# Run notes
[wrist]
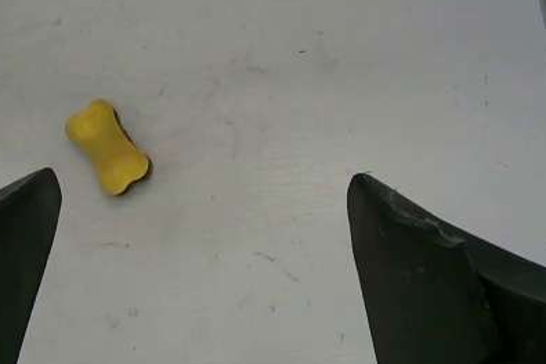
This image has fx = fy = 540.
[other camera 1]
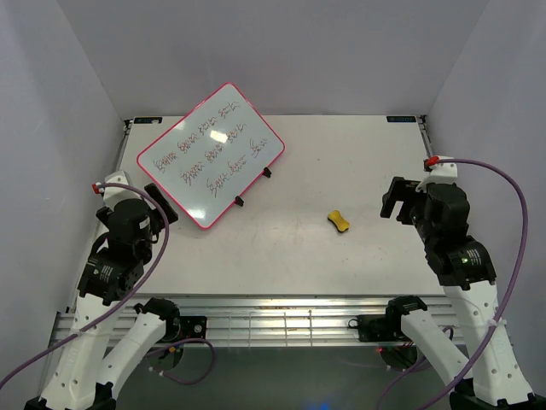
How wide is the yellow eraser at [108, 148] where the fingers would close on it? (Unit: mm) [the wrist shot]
Close to 33 mm.
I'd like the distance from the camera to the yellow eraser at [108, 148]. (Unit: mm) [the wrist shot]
The camera is 401 mm from the yellow eraser at [108, 148].
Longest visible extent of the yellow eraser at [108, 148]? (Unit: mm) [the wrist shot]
68 mm.
